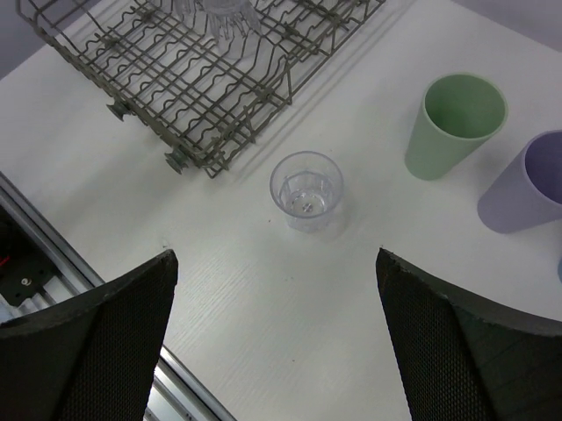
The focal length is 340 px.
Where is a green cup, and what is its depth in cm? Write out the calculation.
Pixel: (463, 110)
Endpoints: (425, 94), (471, 152)
Size in the image = sqrt((471 - 425)^2 + (152 - 94)^2) = 74 px
Real size ≈ 8.2 cm
Distance = focal length * real size / size in the image = 340 * 8.2 / 74 = 37.7 cm
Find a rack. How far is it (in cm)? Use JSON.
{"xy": [207, 100], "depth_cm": 53.7}
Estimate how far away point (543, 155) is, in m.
0.370
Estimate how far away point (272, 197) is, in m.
0.444
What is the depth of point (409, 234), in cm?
44.7
